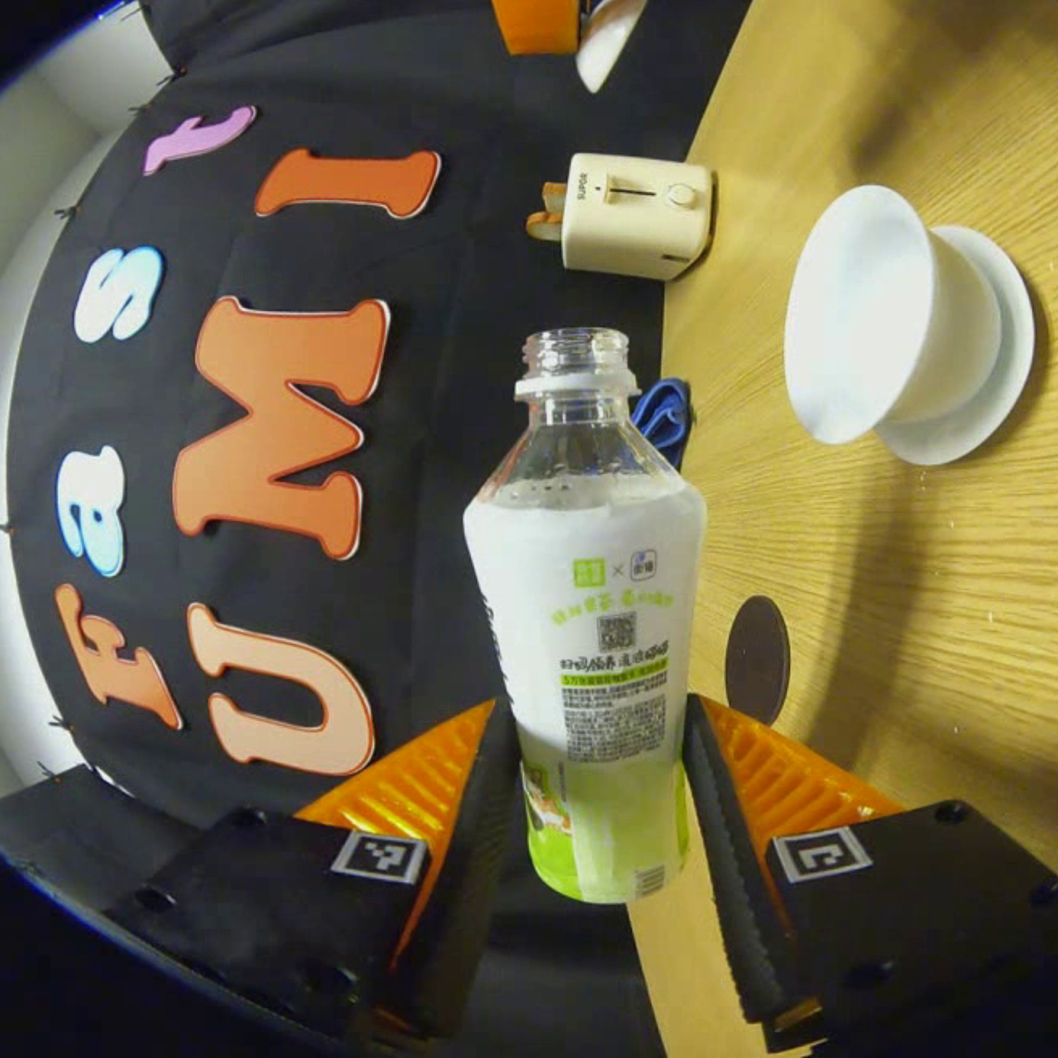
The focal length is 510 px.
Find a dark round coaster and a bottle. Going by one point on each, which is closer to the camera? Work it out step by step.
Dark round coaster: at (760, 652), depth ≈ 25.3 cm
Bottle: at (587, 515), depth ≈ 9.3 cm
Compare the depths: 9.3 < 25.3
Closer to the camera: bottle
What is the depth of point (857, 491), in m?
0.194
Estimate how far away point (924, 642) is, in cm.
13.5
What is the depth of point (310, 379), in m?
0.554
